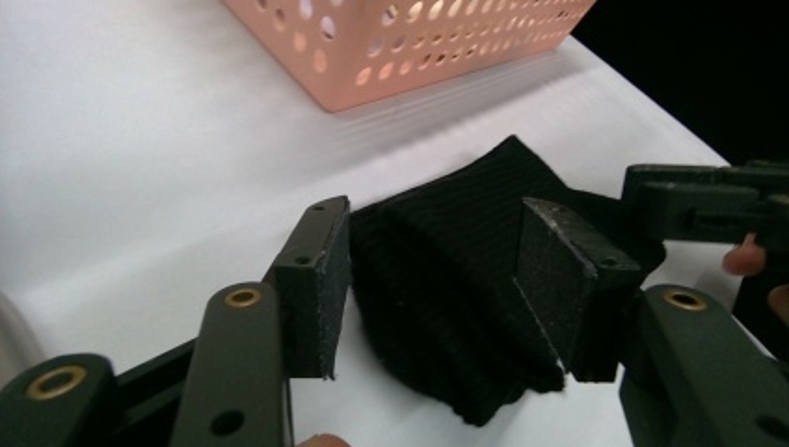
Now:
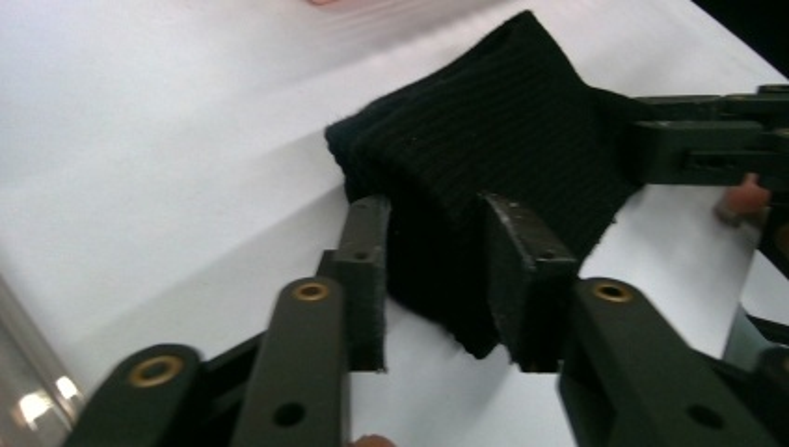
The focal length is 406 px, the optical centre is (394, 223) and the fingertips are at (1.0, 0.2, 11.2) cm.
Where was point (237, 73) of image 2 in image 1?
[257, 175]
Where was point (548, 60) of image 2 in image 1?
[535, 167]
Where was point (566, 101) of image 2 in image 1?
[557, 197]
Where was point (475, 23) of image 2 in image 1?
[468, 128]
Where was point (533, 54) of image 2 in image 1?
[522, 162]
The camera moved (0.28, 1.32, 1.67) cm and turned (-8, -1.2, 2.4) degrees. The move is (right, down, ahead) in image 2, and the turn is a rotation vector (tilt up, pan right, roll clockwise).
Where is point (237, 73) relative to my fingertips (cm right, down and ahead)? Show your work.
In image 1: (257, 175)
Lens distortion: small
With the camera's turn undone = (257, 175) rotated by (8, 1.2, -2.4) degrees = (260, 123)
Disparity in y = 123 − 73 = 50 px
Pixels from centre = 123 − 223 = -100 px
Depth = (focal length × move down − pixels from centre × move ahead) / disparity = (406 × 1.32 − (-100) × 1.67) / 50 = (535.92 − (-167)) / 50 = 702.92 / 50 = 14.1 cm
Right of the camera = (x − centre x) × depth / focal length = (237 − 394) × 14.1 / 406 = -5.5 cm
Down from the camera = (y − centre y) × depth / focal length = (73 − 223) × 14.1 / 406 = -5.2 cm
Offset = (right, down, depth) − fingertips = (-5.5, -5.2, 14.1) − (1.0, 0.2, 11.2) = (-6.5, -5.4, 2.9) cm
Is that point where the fingertips would close? no
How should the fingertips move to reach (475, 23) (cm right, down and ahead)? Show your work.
In image 1: (468, 128)
Lens distortion: small
With the camera's turn undone = (468, 128) rotated by (8, 1.2, -2.4) degrees = (475, 62)
Disparity in y = 62 − 23 = 39 px
Pixels from centre = 62 − 223 = -161 px
Depth = (focal length × move down − pixels from centre × move ahead) / disparity = (406 × 1.32 − (-161) × 1.67) / 39 = (535.92 − (-268.87)) / 39 = 804.79 / 39 = 20.6 cm
Right of the camera ≈ 4.1 cm
Down from the camera ≈ -10.3 cm
Offset = (right, down, depth) − fingertips = (4.1, -10.3, 20.6) − (1.0, 0.2, 11.2) = (3.1, -10.5, 9.4) cm
Is that point where the fingertips would close? no
